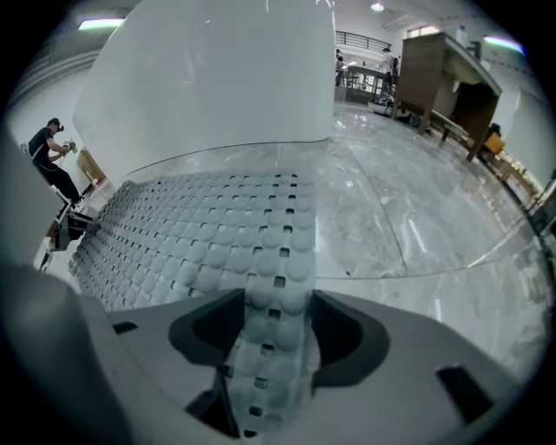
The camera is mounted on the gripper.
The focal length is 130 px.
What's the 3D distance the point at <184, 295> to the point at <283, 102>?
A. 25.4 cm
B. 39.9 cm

B. 39.9 cm

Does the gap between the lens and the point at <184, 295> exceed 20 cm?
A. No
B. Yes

A. No

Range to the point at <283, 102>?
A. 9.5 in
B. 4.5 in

A. 9.5 in

